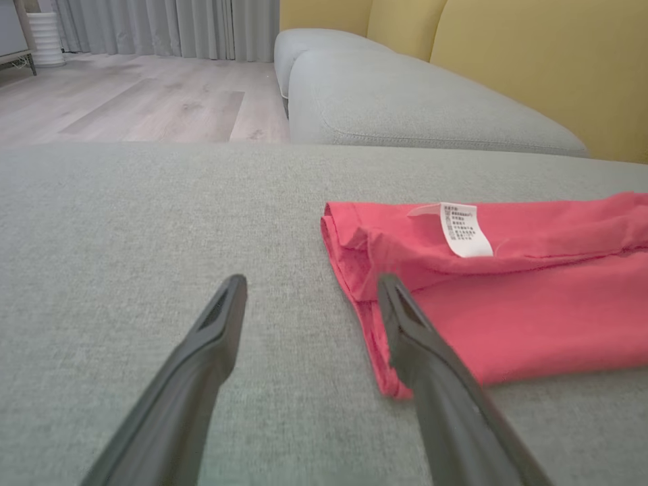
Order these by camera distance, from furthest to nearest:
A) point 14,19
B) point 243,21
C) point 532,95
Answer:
point 243,21 > point 14,19 > point 532,95

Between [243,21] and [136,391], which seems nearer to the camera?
[136,391]

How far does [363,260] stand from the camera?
0.609 feet

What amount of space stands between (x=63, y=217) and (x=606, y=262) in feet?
1.180

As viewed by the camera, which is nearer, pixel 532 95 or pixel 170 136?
pixel 532 95

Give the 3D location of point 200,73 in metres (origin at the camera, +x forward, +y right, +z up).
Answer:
(2.512, -0.938, 1.293)

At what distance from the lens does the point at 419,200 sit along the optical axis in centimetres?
27.0

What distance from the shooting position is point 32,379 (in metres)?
0.128

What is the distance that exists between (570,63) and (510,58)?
242 mm

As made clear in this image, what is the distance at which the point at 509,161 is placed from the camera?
376 millimetres

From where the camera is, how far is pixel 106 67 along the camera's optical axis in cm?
244.7

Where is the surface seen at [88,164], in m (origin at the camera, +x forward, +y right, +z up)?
(0.298, -0.220, 0.074)

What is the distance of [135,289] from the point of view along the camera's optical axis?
171 mm

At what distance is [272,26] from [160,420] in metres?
3.635

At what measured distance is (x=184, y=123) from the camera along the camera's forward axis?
1.554 m

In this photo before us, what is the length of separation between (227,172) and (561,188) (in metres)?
0.310

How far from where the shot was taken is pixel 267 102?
196.8 centimetres

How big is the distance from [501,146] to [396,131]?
0.196m

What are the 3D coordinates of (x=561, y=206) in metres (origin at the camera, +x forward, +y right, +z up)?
(0.246, 0.173, 0.027)

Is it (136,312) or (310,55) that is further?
(310,55)

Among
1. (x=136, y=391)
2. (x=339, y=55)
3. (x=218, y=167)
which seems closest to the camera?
(x=136, y=391)

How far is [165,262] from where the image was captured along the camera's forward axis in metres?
0.189

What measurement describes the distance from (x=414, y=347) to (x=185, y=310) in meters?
0.125
